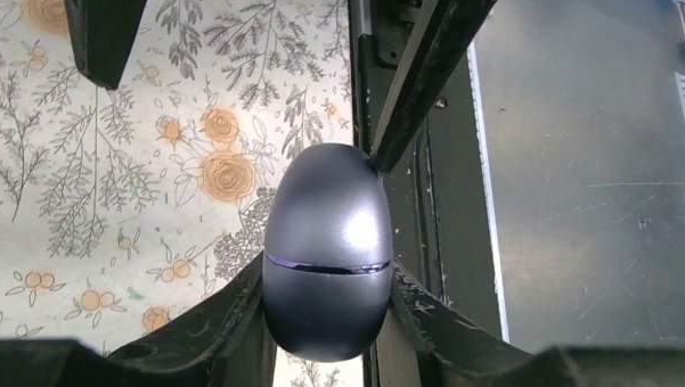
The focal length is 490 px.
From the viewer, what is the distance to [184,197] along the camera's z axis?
0.358m

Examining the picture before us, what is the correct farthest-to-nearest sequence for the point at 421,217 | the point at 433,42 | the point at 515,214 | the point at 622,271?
the point at 622,271
the point at 515,214
the point at 421,217
the point at 433,42

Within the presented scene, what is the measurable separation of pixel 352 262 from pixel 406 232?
1.107ft

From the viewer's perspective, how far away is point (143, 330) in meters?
0.325

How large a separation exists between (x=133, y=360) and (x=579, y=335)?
1.631ft

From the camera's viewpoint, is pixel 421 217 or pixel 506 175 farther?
pixel 506 175

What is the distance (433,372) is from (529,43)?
1.830 ft

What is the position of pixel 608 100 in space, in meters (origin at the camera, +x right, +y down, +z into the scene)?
(0.313, -0.109, 0.581)

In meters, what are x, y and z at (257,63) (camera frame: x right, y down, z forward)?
(-0.071, -0.109, 0.409)

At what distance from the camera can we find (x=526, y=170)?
0.498 m

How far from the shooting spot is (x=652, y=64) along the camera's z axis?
63.7 cm

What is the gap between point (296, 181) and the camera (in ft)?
0.346

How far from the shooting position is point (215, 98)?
1.269 feet

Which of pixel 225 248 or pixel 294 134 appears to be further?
pixel 294 134

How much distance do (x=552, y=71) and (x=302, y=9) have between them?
29.5 cm

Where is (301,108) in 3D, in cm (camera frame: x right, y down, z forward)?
(-3.5, -7.2, 41.6)

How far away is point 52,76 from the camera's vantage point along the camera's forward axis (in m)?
0.341

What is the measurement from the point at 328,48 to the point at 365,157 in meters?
0.351

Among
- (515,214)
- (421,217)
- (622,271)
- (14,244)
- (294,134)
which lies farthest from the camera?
(622,271)

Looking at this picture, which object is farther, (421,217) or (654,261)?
(654,261)

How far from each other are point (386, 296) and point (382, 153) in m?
0.031

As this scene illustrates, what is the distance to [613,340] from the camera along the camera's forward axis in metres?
0.492

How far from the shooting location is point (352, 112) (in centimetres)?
44.7
